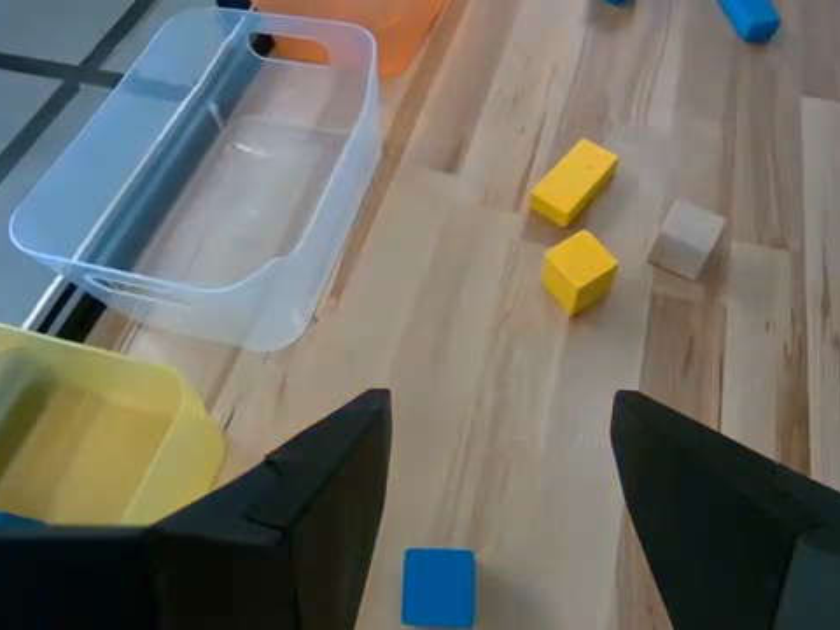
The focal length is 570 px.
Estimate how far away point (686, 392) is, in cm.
30.5
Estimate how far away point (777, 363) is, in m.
0.31
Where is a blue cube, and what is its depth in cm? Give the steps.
Location: (438, 583)
Opposite edges: (401, 588), (476, 588)
Span in the image = 476 - 401 = 75 px
Actual span ≈ 3.2 cm
Distance from the camera = focal length × actual span / span in the image = 570 × 3.2 / 75 = 24.3 cm
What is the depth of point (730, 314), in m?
0.33
